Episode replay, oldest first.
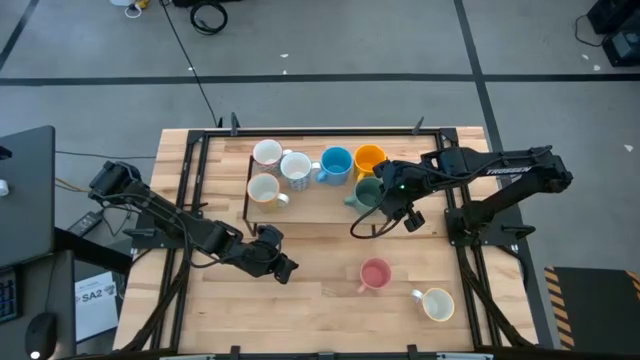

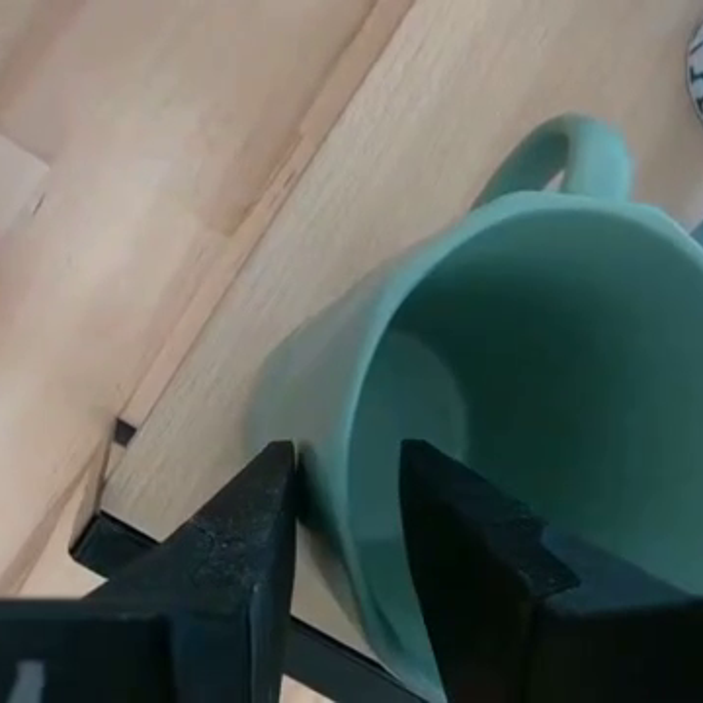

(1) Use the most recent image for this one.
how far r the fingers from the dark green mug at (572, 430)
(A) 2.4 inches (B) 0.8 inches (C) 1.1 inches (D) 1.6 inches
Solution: (A)
